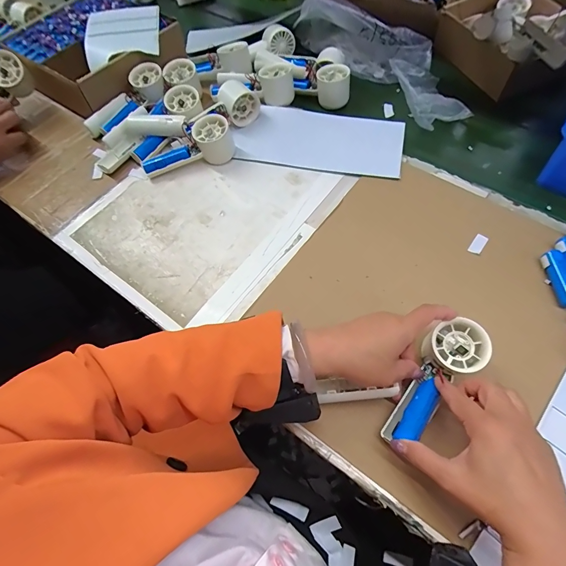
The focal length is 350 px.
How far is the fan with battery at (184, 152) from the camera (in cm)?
56.2
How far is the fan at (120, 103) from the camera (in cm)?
60.2
